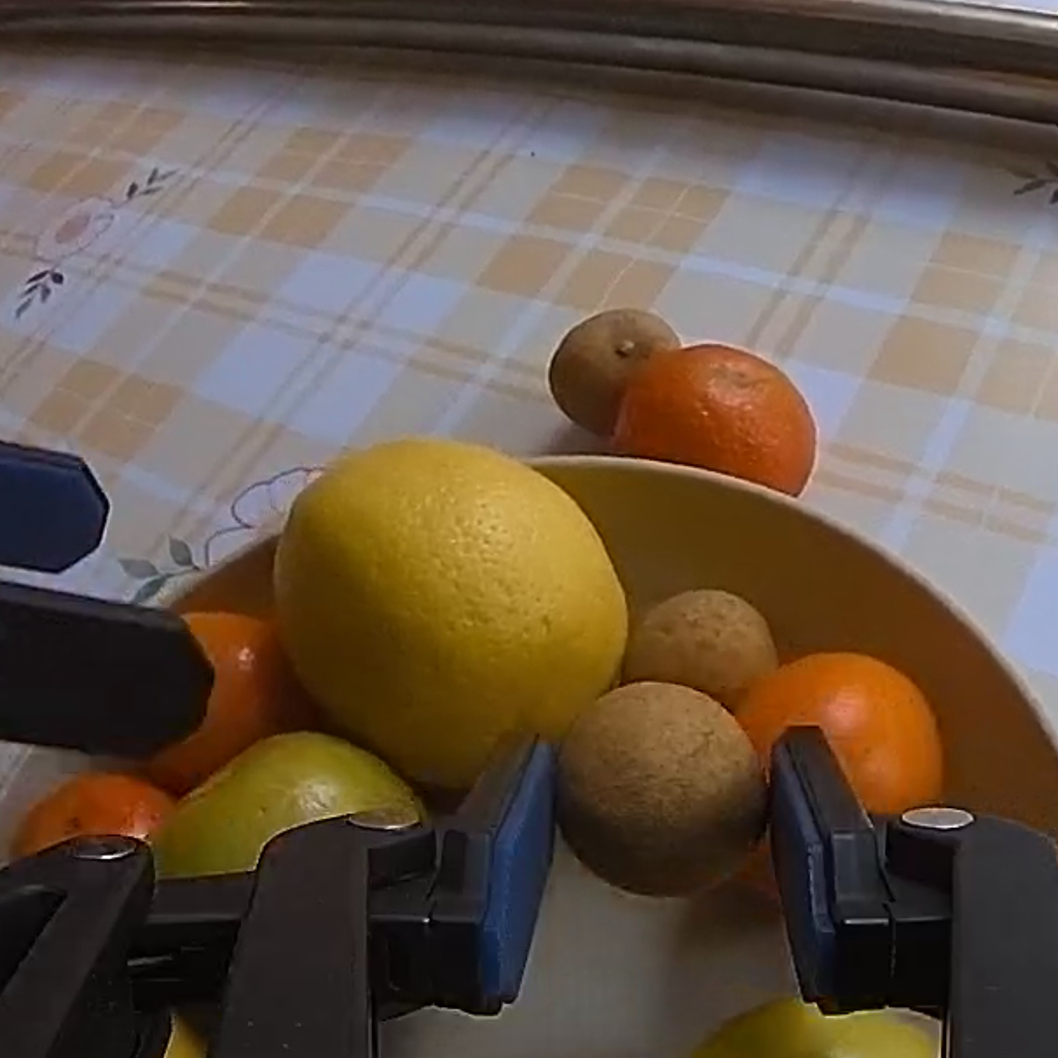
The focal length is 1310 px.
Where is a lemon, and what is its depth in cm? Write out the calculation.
Location: (444, 587)
Opposite edges: (301, 677), (587, 521)
Apparent span = sqrt((587 - 301)^2 + (677 - 521)^2) = 326 px
Actual span ≈ 5.2 cm
Distance = focal length * actual span / apparent span = 1310 * 5.2 / 326 = 20.9 cm
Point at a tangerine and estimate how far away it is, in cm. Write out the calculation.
Location: (697, 405)
Opposite edges: (625, 388), (815, 434)
Apparent span = sqrt((815 - 625)^2 + (434 - 388)^2) = 195 px
Actual span ≈ 3.6 cm
Distance = focal length * actual span / apparent span = 1310 * 3.6 / 195 = 24.2 cm
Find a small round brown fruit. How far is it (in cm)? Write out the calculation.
Location: (599, 358)
Opposite edges: (565, 415), (644, 310)
Apparent span = sqrt((644 - 565)^2 + (415 - 310)^2) = 131 px
Actual span ≈ 2.6 cm
Distance = focal length * actual span / apparent span = 1310 * 2.6 / 131 = 26.0 cm
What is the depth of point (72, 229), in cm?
38.7
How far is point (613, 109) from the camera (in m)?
0.36
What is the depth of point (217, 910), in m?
0.09
